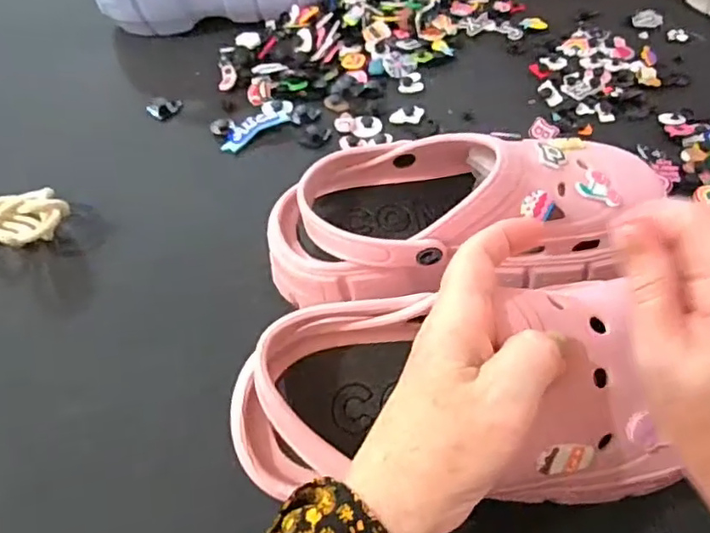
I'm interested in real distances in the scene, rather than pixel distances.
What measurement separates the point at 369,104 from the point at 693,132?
30.3 cm

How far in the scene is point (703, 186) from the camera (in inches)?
18.16

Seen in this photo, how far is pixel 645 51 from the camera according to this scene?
59.2 centimetres

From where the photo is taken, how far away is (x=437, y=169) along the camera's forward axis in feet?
1.319

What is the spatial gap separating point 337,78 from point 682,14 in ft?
1.405

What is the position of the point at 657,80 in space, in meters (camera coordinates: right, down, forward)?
(0.306, -0.189, 0.555)

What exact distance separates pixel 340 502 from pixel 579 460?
0.109 m

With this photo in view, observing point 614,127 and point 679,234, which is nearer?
point 679,234

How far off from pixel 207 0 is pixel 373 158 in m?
0.339

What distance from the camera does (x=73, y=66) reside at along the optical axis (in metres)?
0.886

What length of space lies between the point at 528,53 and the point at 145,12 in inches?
15.16

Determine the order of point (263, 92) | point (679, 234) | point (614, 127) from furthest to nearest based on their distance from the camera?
point (263, 92) → point (614, 127) → point (679, 234)

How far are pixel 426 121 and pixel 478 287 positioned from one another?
1.109 ft

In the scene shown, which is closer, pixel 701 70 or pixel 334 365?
pixel 334 365

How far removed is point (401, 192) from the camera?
1.327ft

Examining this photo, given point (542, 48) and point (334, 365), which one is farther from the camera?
point (542, 48)

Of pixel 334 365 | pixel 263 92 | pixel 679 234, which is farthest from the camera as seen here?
pixel 263 92

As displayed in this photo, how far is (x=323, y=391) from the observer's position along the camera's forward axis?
1.003 feet

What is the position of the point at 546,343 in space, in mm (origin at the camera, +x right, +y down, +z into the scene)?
(75, 30, 224)

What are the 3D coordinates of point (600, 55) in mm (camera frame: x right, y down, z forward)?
(260, -224, 591)

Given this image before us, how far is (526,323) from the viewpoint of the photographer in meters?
0.251

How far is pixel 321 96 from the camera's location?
57.6cm

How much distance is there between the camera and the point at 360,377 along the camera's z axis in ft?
0.999
